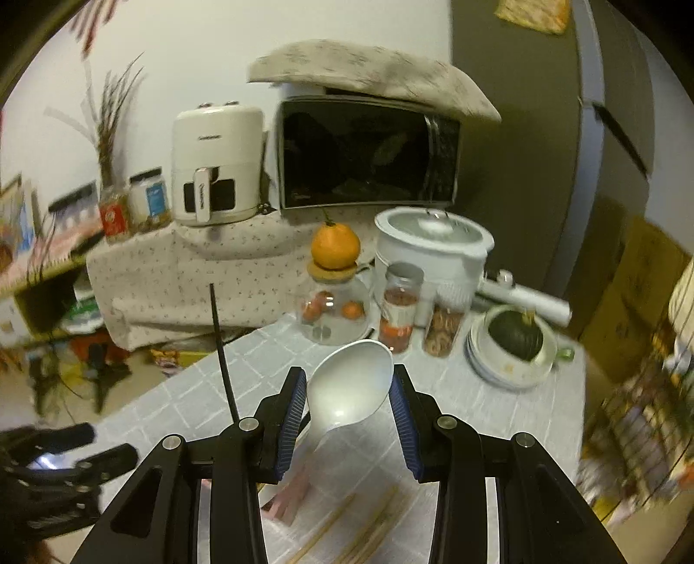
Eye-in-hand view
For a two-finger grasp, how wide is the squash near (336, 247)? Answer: ~0.074 meters
